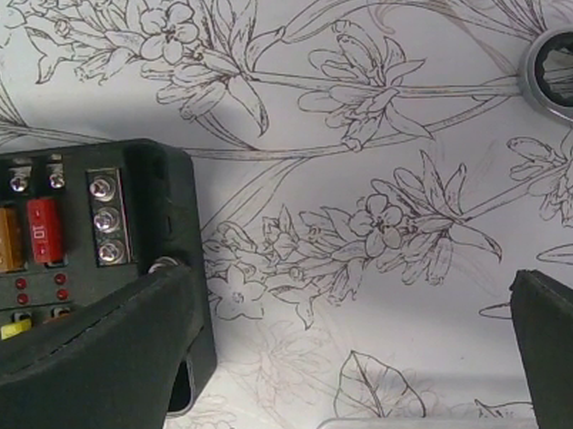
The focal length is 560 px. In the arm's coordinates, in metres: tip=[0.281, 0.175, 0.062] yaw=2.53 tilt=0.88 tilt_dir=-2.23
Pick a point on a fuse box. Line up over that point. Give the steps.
Fuse box: pixel (37, 233)
Going straight down, the gripper lands at: (338, 264)
Offset right in the image ≈ -0.090 m
Offset up in the image ≈ 0.013 m
Image right, in the arm's axes = (cos(yaw), sin(yaw)) = (cos(2.53), sin(2.53)) = (-0.819, 0.574)
Image up, in the arm's axes = (-sin(yaw), cos(yaw)) = (-0.574, -0.819)
Move = offset right * image right + offset up * image up = -0.090 * (-0.819, 0.574) + 0.013 * (-0.574, -0.819) = (0.066, -0.062) m
New position = tip + move = (0.281, 0.175) + (0.066, -0.062) = (0.347, 0.113) m
Length of the move = sqrt(0.066^2 + (-0.062)^2) = 0.091 m
Lined up before the move (within 0.02 m)? 0.091 >= 0.02, so no
